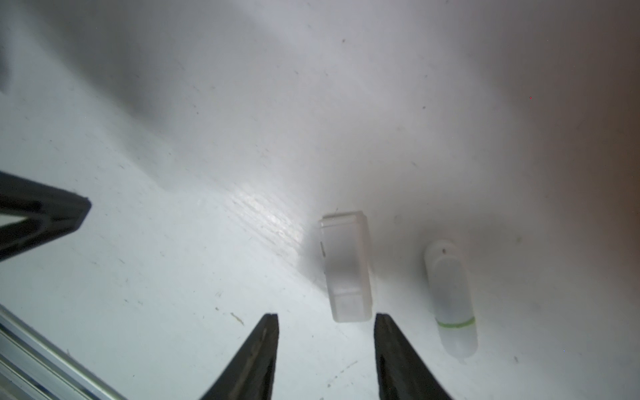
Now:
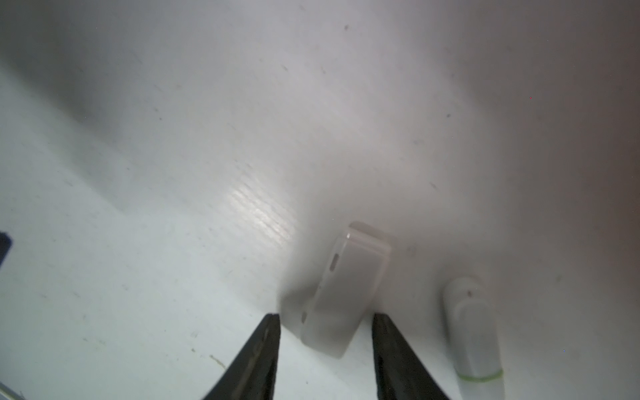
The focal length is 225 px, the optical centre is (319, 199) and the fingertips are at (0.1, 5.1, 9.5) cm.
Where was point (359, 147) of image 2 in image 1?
[355, 133]
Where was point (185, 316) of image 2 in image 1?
[211, 278]
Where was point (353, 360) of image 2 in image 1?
[350, 321]
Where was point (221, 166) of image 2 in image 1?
[244, 151]
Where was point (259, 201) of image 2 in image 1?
[274, 180]
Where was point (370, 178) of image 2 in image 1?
[363, 158]
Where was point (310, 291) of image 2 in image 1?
[315, 254]
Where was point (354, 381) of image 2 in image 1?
[353, 334]
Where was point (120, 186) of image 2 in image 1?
[163, 168]
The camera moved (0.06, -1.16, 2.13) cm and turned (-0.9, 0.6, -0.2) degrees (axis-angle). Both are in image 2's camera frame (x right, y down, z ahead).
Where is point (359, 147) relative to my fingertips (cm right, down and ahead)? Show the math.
Same point in image 1: (355, 133)
Lens distortion: small, but non-square pixels can throw off triangulation
Depth ≈ 7.8 cm
Right of the camera = (x − centre x) × depth ÷ focal length = (359 − 319) × 7.8 ÷ 225 = 1.4 cm
Down from the camera = (y − centre y) × depth ÷ focal length = (147 − 199) × 7.8 ÷ 225 = -1.8 cm
From the fingertips = (right, down, depth) − fingertips = (1.4, -1.8, 7.8) − (0.1, 5.1, 9.5) = (1.3, -6.9, -1.7) cm
Between the fingers? no
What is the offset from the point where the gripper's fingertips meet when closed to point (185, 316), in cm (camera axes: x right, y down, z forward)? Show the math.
Same point in image 1: (211, 278)
Lens distortion: small
With the camera's turn undone = (211, 278) rotated by (0.9, -0.6, 0.2) degrees = (208, 274)
Disparity in y = 274 − 316 = -42 px
Pixels from centre = 274 − 199 = 75 px
Depth = (focal length × move down − pixels from centre × move ahead) ÷ disparity = (225 × (-1.16) − 75 × 2.13) ÷ (-42) = (-261 − 159.75) ÷ (-42) = -420.75 ÷ (-42) = 10.0 cm
Right of the camera ≈ -6.0 cm
Down from the camera ≈ 4.9 cm
From the fingertips = (right, down, depth) − fingertips = (-6.0, 4.9, 10.0) − (0.1, 5.1, 9.5) = (-6.1, -0.2, 0.5) cm
Between the fingers? no
